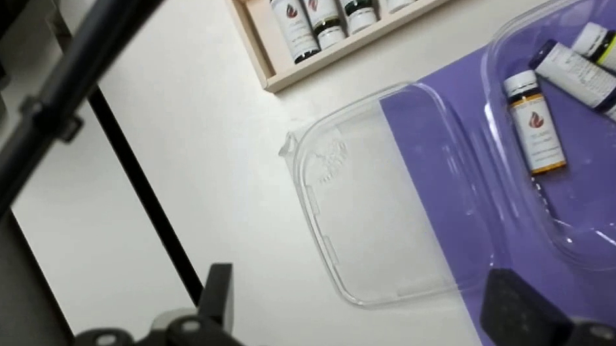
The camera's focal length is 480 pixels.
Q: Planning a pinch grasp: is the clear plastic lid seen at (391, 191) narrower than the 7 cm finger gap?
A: no
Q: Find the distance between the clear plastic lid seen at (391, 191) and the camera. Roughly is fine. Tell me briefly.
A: About 41 cm.
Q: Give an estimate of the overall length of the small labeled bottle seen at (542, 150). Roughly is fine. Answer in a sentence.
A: That's around 8 cm.
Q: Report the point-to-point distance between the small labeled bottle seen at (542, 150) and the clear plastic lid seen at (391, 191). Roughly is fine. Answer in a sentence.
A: That's roughly 12 cm.
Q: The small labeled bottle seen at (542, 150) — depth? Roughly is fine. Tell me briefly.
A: Maybe 36 cm.
